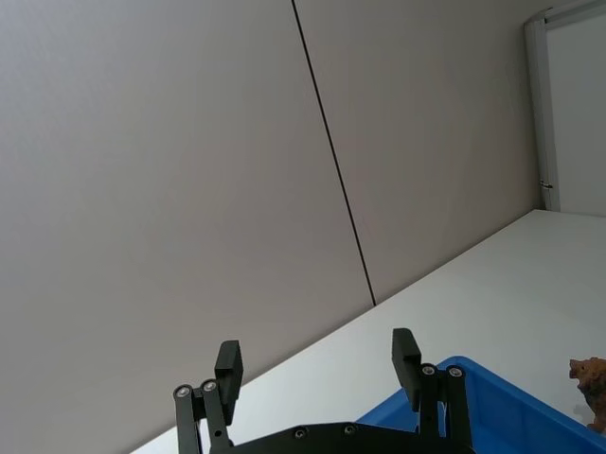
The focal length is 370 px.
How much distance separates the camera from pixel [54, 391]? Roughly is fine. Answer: 41 centimeters
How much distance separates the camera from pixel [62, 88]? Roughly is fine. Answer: 38 centimeters
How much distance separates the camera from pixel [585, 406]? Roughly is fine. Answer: 35 centimeters
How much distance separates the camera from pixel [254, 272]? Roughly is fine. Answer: 50 centimeters
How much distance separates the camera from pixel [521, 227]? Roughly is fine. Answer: 70 centimeters
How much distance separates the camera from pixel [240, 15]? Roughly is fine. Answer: 45 centimeters
